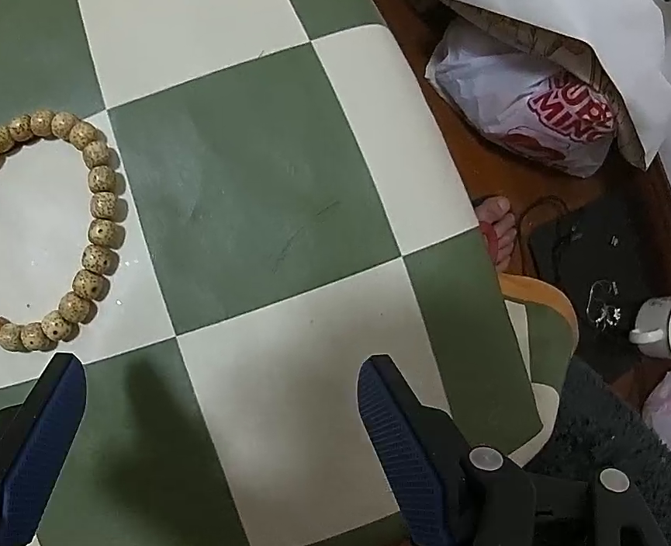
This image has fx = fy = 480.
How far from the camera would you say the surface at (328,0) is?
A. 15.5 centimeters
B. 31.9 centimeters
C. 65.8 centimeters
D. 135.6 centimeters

A

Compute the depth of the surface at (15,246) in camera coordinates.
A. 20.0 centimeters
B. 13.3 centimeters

B

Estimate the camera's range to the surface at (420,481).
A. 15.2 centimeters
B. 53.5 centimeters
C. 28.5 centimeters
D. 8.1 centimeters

D

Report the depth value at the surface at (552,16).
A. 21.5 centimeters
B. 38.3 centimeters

B

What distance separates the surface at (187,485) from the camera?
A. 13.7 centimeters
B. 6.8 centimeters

A

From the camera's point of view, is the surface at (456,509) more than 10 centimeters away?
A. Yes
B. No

B

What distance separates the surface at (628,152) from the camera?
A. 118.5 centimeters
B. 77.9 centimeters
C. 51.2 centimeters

C

